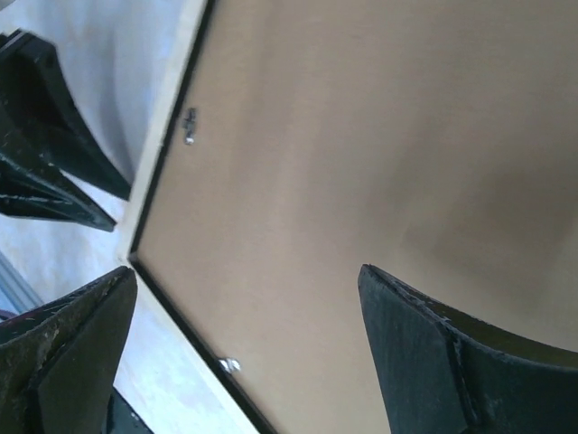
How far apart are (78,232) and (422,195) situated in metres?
0.347

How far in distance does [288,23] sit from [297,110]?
0.040 metres

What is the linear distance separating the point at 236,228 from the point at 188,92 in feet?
0.284

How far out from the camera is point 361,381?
200mm

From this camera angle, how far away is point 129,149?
0.296m

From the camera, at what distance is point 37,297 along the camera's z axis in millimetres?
496

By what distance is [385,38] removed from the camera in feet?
0.527

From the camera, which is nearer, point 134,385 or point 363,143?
point 363,143

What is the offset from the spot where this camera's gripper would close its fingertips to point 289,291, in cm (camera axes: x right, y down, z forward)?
(1.6, 2.0, 6.9)

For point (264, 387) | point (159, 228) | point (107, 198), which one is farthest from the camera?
point (107, 198)

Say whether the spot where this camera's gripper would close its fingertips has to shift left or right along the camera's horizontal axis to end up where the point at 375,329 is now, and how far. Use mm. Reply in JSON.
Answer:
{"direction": "right", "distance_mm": 45}

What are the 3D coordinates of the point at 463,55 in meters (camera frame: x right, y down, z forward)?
(0.062, -0.058, 0.145)

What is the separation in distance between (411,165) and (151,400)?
329mm

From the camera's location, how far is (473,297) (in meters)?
0.159

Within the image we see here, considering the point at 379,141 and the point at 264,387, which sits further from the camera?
the point at 264,387

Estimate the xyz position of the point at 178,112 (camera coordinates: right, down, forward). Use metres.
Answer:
(-0.069, -0.065, 0.239)

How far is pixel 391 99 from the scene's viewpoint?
163 millimetres

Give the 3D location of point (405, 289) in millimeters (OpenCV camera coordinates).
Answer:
(35, 22, 120)

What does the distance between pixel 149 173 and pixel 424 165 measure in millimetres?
184

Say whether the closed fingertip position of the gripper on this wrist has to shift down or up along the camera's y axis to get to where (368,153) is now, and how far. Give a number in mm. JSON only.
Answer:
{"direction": "up", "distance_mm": 49}

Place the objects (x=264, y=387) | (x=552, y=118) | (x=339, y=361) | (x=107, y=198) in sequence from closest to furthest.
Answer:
(x=552, y=118)
(x=339, y=361)
(x=264, y=387)
(x=107, y=198)

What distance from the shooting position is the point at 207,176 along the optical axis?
0.772 feet

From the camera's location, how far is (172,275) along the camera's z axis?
279 millimetres

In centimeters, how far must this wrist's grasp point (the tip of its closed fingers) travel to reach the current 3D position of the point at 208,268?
11.2

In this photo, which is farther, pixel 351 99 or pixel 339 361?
pixel 339 361

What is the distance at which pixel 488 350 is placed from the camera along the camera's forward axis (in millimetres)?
76

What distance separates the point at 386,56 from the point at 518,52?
4.6cm
